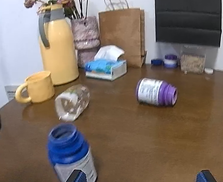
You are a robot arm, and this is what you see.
**how far is it the mug @ (37, 87) to pixel (181, 113)
Give it in inches. Tell me briefly.**
The distance separating the mug @ (37, 87) and pixel (181, 113) is roughly 17.3 inches.

**How far away from the viewer does the mug @ (37, 87) sit? Give it in inches. Tell me briefly.**
The distance from the camera to the mug @ (37, 87) is 22.4 inches.

**Which has the larger distance to the camera, pixel (220, 16) or pixel (9, 90)? Tell me briefly.**
Of the pair pixel (220, 16) and pixel (9, 90), the one farther out is pixel (9, 90).

